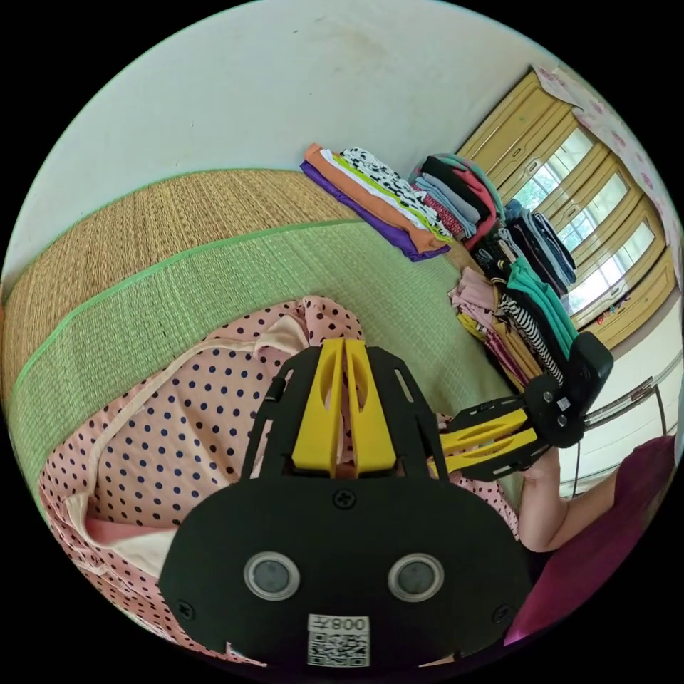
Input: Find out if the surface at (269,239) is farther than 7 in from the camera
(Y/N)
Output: Y
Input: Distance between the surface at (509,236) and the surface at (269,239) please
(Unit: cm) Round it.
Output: 120 cm
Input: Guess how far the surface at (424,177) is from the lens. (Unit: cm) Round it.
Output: 86 cm
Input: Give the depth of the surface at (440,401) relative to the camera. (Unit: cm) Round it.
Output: 34 cm
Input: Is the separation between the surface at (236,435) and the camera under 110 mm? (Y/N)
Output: N
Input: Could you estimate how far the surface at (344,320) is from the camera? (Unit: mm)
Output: 258 mm
